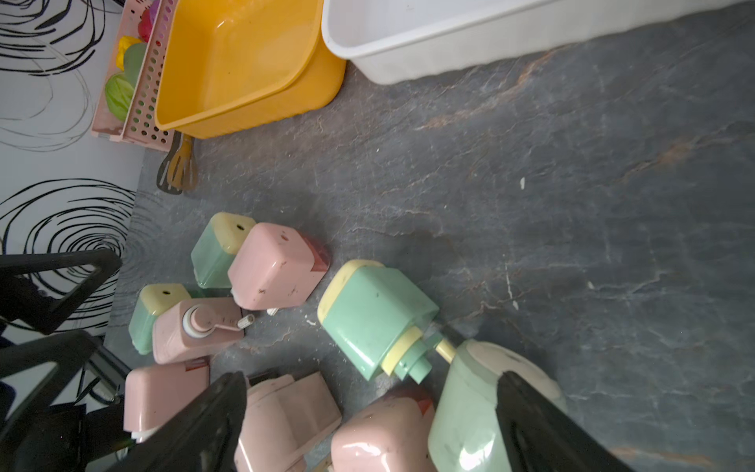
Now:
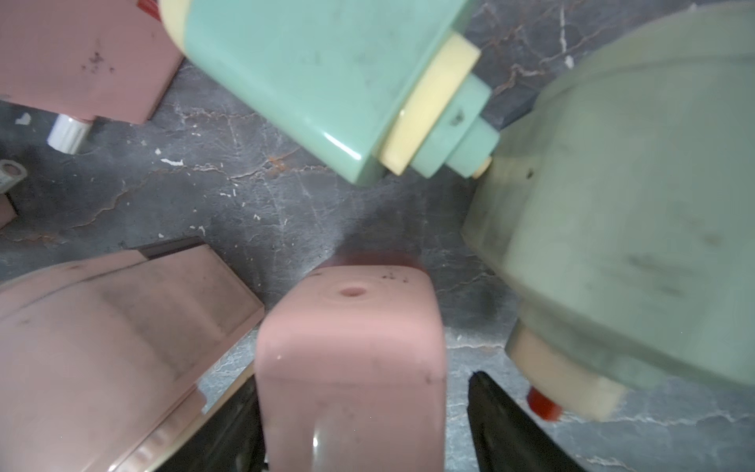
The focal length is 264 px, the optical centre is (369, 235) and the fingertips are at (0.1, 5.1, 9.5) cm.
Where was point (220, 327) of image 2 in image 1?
[317, 425]
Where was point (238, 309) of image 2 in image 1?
[328, 416]
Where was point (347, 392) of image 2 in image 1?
out of view
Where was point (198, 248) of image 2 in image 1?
[315, 374]
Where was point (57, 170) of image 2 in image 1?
[264, 318]
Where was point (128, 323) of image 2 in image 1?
[284, 414]
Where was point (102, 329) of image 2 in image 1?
[277, 416]
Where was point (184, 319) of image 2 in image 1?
[304, 417]
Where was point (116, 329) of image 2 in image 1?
[281, 417]
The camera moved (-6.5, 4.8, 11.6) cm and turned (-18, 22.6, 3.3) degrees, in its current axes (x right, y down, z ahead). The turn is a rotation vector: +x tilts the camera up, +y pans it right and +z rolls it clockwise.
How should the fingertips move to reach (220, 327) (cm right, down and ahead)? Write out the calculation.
Same point in image 1: (317, 425)
Lens distortion: small, but non-square pixels can throw off triangulation
Estimated depth ≈ 11.7 cm
Right of the camera ≈ -6.6 cm
Down from the camera ≈ 3.8 cm
From the fingertips = (right, down, depth) - fingertips = (-6.6, 3.8, 11.7) - (0.1, 5.1, 9.5) = (-6.7, -1.3, 2.2) cm
Between the fingers? no
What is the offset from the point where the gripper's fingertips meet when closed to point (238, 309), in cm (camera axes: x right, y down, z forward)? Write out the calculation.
Same point in image 1: (328, 416)
Lens distortion: small, but non-square pixels can throw off triangulation
Estimated depth ≈ 13.2 cm
Right of the camera ≈ -6.6 cm
Down from the camera ≈ 3.5 cm
From the fingertips = (right, down, depth) - fingertips = (-6.6, 3.5, 13.2) - (0.1, 5.1, 9.5) = (-6.7, -1.6, 3.7) cm
Between the fingers? no
